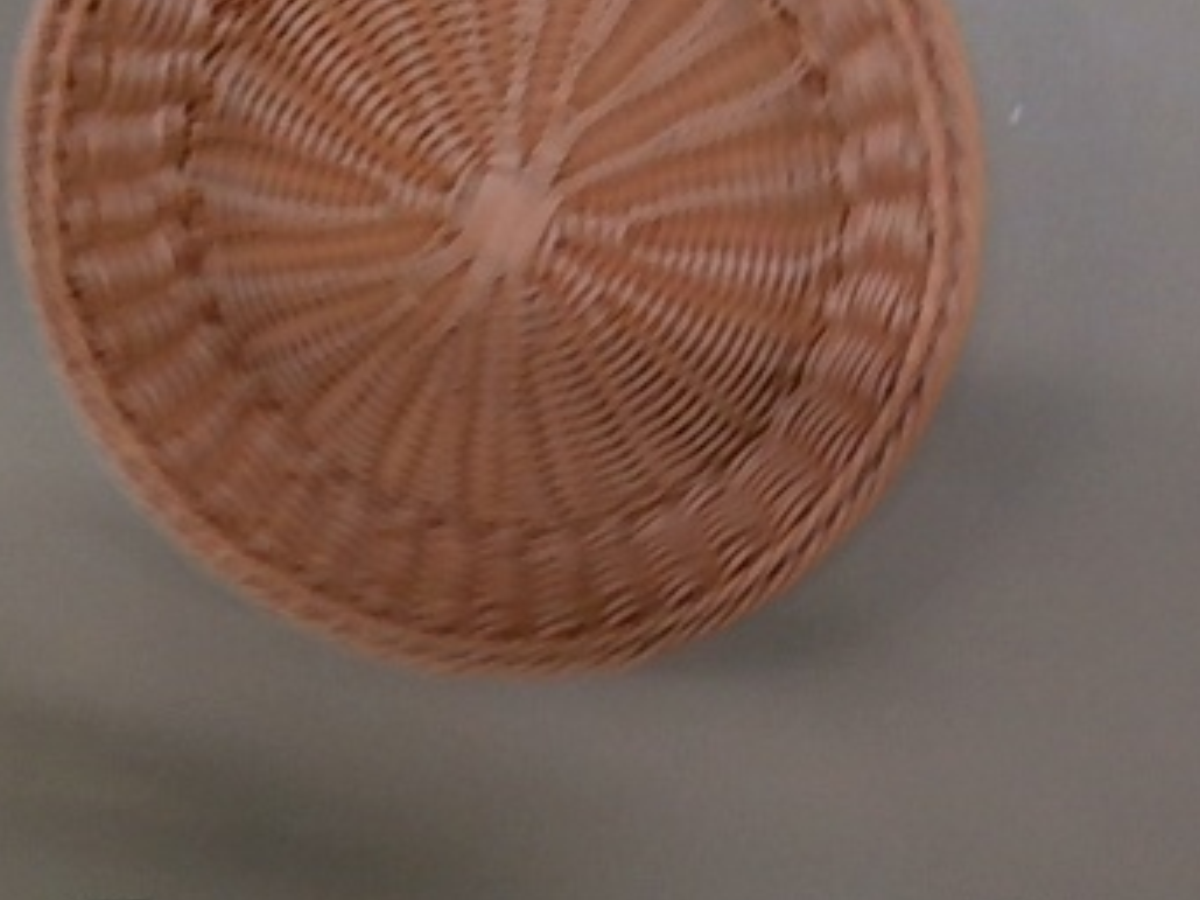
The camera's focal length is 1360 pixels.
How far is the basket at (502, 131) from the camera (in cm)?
41.3
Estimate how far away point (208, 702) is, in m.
0.52
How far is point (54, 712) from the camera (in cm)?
52.5
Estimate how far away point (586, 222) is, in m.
0.45
